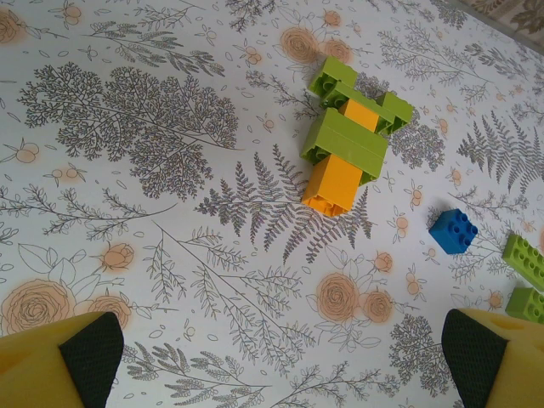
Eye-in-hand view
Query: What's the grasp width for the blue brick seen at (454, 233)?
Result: I'd put it at 37 mm.
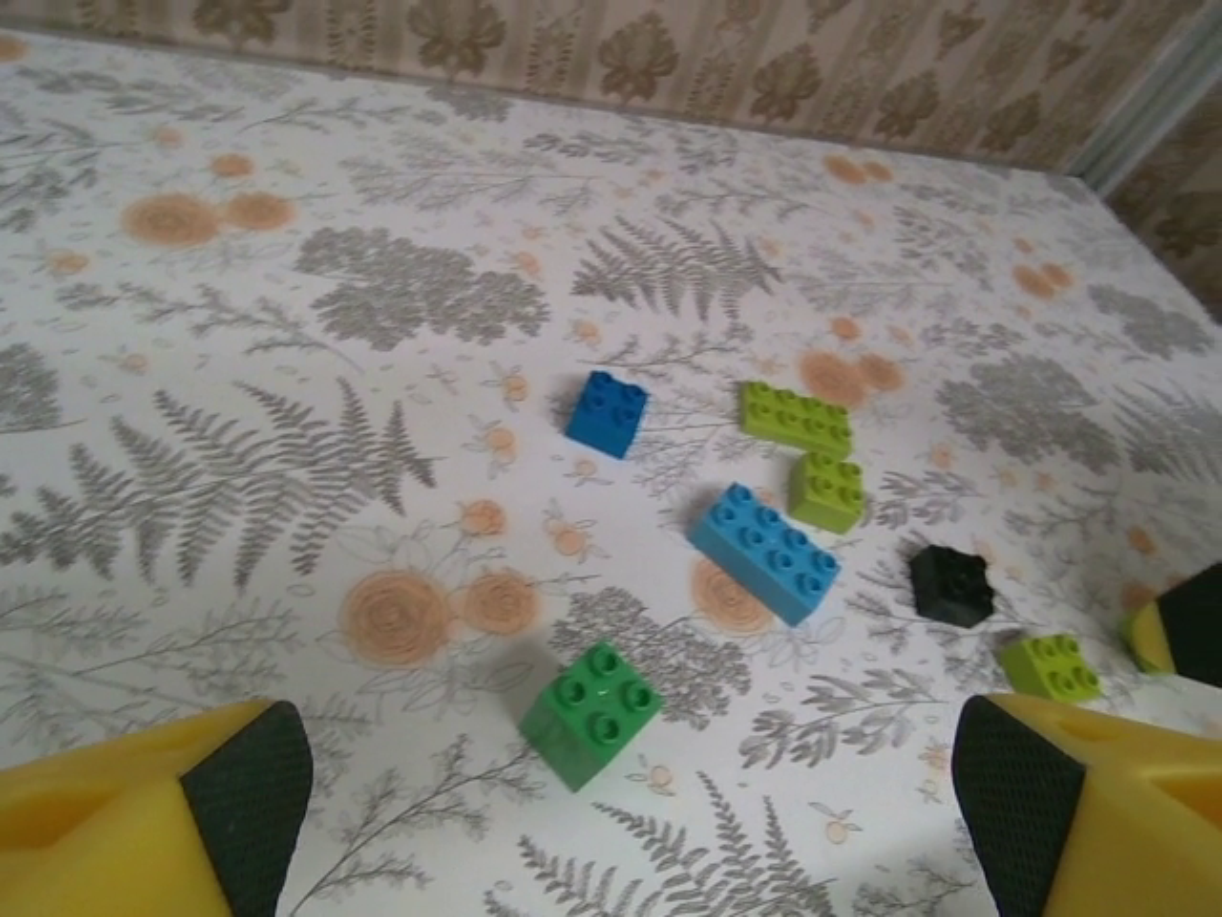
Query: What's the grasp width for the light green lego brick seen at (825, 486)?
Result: I'd put it at 36 mm.
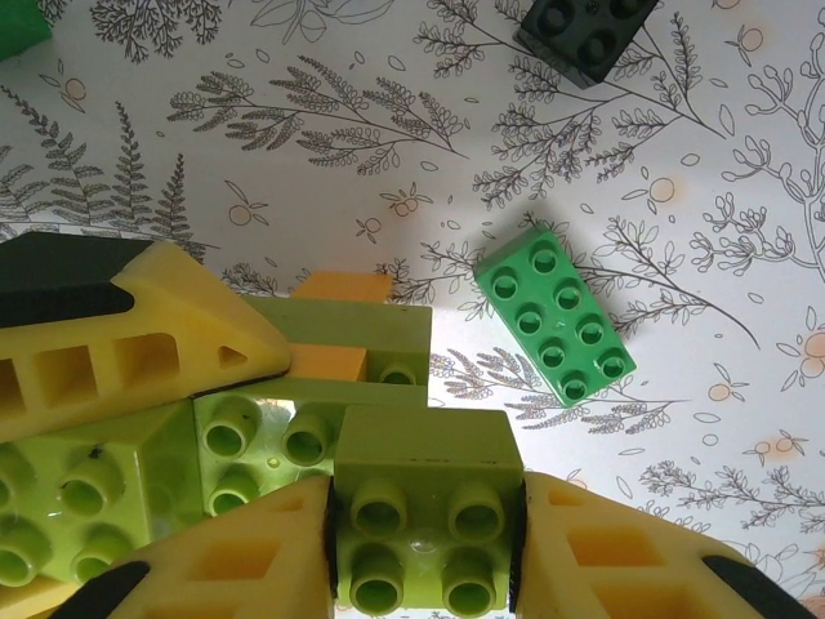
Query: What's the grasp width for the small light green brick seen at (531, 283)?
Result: I'd put it at 31 mm.
